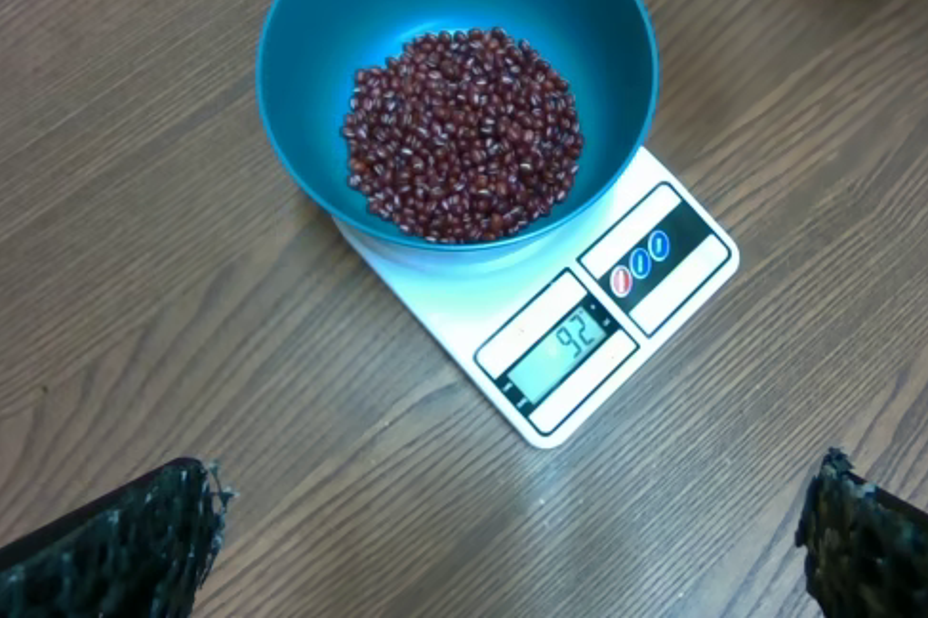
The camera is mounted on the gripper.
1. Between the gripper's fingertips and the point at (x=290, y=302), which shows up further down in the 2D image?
In the 2D image, the gripper's fingertips appear further down.
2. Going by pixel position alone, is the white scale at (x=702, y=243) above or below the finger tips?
In the picture, the white scale at (x=702, y=243) is above the finger tips.
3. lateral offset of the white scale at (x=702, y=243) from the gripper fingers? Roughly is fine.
Something like 98 mm to the right.
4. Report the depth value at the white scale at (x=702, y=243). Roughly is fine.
329 mm.
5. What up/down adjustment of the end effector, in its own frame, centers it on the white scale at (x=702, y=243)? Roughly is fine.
It's 57 mm down in the gripper's frame.
